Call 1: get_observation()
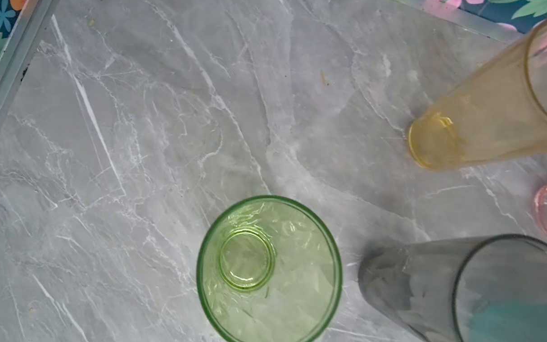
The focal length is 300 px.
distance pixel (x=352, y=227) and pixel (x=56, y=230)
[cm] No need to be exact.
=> 31
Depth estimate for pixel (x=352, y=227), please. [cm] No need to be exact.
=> 33
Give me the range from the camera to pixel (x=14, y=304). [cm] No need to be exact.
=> 25
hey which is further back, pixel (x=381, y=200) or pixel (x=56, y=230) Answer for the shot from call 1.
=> pixel (x=381, y=200)
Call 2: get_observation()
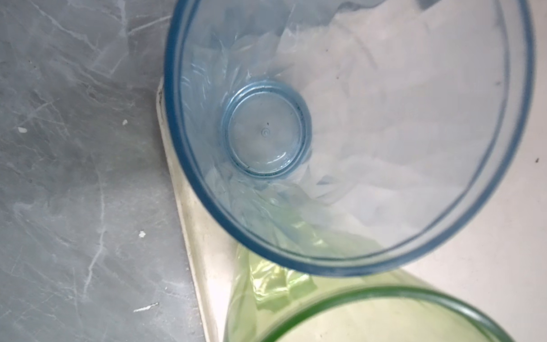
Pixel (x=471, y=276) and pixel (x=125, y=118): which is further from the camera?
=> pixel (x=471, y=276)
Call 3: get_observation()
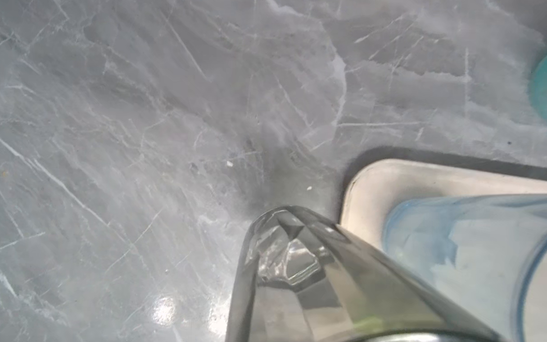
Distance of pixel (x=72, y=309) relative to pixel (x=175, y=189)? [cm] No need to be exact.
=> 14
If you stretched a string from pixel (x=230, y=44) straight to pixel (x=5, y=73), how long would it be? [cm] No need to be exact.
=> 20
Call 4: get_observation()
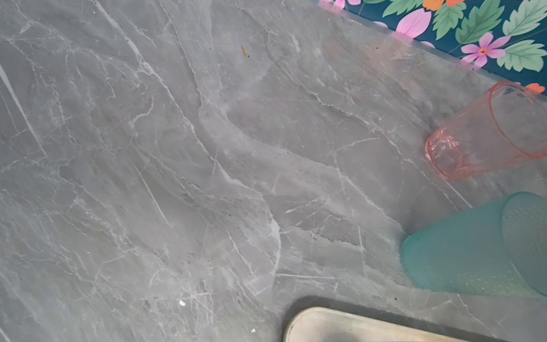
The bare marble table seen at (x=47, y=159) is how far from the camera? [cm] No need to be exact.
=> 25
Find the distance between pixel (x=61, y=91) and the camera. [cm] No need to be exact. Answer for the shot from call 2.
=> 19
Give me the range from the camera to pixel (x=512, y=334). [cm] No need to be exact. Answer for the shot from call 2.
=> 25
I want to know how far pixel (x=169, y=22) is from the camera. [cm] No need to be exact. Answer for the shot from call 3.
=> 25
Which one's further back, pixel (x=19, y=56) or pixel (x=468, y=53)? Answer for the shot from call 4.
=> pixel (x=468, y=53)
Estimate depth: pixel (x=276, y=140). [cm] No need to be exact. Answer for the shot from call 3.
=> 26
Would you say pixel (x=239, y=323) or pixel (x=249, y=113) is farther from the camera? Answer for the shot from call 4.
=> pixel (x=249, y=113)
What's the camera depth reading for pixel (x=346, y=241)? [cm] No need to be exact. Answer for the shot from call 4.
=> 34
